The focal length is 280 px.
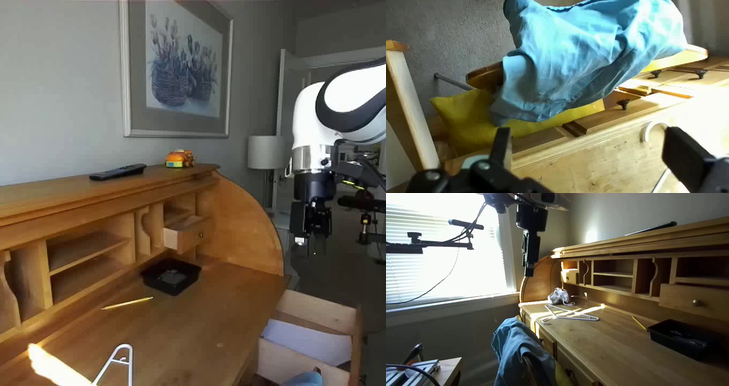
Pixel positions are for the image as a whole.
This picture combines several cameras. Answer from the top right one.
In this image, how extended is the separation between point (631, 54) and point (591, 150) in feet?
0.598

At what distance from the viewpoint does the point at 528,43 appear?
401mm

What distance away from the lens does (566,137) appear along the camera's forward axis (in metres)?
0.532

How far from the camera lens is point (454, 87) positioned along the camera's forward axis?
114.0 cm

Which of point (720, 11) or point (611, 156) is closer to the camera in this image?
point (611, 156)

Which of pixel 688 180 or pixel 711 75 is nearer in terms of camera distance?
pixel 688 180

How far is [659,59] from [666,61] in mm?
19

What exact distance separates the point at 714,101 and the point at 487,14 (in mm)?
886

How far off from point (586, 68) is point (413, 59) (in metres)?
0.892

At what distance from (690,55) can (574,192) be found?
30.9cm

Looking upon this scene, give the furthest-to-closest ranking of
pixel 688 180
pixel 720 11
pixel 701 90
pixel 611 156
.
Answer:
pixel 720 11 > pixel 701 90 > pixel 611 156 > pixel 688 180

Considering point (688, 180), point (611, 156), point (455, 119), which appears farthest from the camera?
point (455, 119)

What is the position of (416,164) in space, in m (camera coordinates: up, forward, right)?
(-0.141, 0.565, -0.292)

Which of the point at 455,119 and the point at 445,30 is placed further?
the point at 445,30

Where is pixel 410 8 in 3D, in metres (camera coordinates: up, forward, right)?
(0.335, 1.046, -0.555)

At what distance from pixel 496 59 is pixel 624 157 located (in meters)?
0.803

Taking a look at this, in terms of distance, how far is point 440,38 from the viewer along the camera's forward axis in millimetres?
1097

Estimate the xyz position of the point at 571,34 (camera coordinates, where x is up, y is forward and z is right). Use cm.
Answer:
(9.0, 41.5, 2.0)

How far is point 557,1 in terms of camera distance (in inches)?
49.16

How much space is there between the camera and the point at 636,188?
1.807 ft

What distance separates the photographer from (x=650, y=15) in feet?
1.454

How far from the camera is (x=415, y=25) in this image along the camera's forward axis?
41.72 inches

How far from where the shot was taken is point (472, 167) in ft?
0.368
